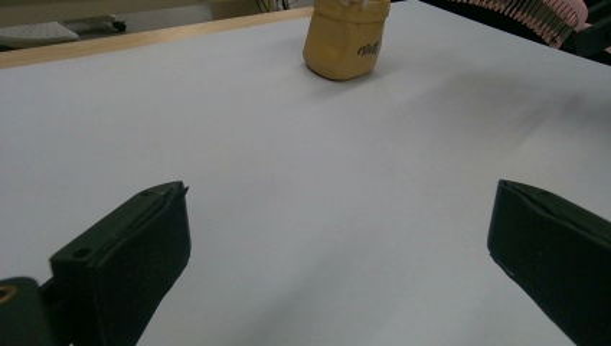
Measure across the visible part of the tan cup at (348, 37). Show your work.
True size ≈ 7.4 cm
Endpoints: (308, 28), (379, 44)
Apparent size = √((379 - 308)² + (44 - 28)²) = 73 px
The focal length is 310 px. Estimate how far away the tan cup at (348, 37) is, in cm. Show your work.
Depth = focal length × true size / apparent size = 310 × 7.4 / 73 = 31.4 cm
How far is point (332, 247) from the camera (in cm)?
18.1
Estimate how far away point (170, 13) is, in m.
1.94
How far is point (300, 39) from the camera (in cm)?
41.0
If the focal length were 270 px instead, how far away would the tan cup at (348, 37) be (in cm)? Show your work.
Depth = focal length × true size / apparent size = 270 × 7.4 / 73 = 27.4 cm
